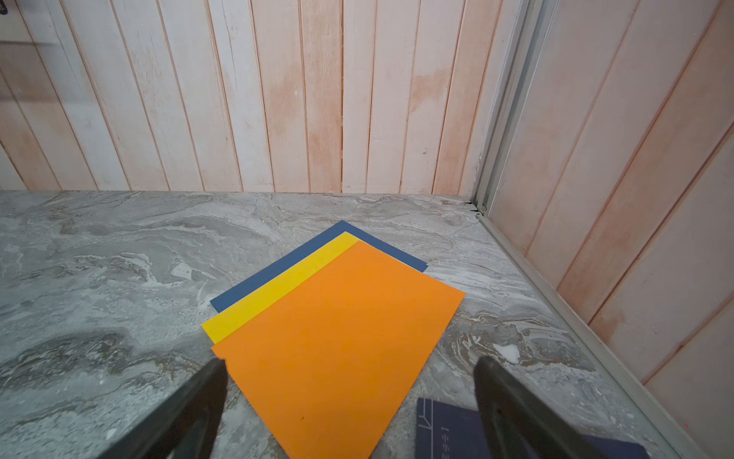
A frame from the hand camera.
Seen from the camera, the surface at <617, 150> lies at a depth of 28 centimetres.
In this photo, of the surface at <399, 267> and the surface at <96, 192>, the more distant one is the surface at <96, 192>.
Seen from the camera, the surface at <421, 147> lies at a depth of 47 centimetres.
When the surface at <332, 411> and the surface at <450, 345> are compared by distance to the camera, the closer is the surface at <332, 411>.
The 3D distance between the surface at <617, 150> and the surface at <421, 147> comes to 26 centimetres.
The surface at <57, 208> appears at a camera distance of 45 centimetres.
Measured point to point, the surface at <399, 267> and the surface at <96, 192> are 60 centimetres apart.
